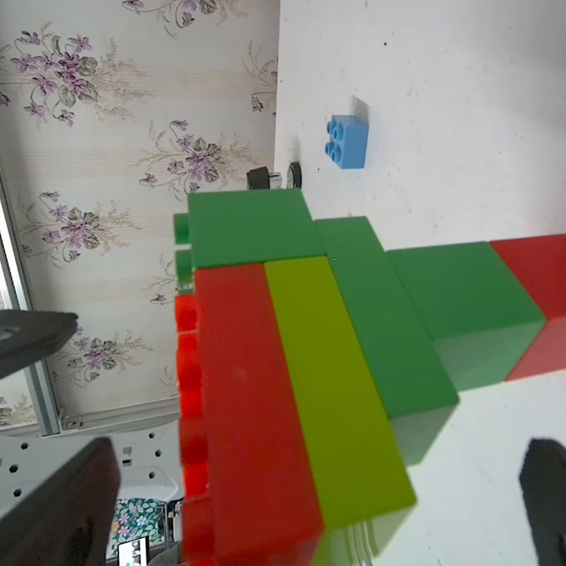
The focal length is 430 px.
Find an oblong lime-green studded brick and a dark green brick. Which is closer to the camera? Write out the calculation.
Oblong lime-green studded brick: at (358, 470), depth ~ 8.5 cm
Dark green brick: at (482, 319), depth ~ 11.9 cm
Depths: 8.5 < 11.9
Closer to the camera: oblong lime-green studded brick
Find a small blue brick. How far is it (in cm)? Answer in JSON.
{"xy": [346, 128], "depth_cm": 31.6}
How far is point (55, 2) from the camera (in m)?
0.553
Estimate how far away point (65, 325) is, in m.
0.164
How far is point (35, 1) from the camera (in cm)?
54.8
